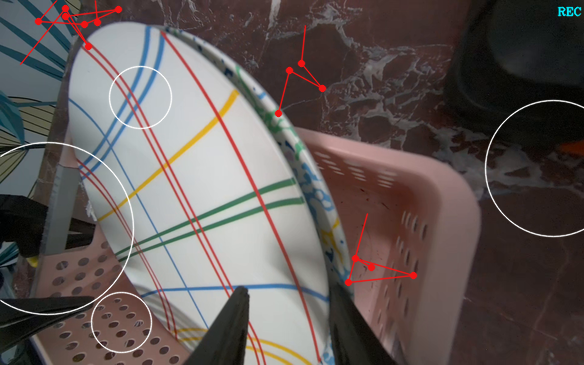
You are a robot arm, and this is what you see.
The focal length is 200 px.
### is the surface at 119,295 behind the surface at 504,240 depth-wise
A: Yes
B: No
A

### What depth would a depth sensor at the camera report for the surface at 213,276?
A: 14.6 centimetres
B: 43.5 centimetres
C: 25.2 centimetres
A

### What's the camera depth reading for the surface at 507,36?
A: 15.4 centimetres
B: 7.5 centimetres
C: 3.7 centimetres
B

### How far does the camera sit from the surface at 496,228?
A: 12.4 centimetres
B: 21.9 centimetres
A

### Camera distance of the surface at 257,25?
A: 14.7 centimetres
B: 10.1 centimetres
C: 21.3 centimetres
C

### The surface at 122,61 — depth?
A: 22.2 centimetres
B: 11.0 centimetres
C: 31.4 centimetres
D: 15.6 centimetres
B

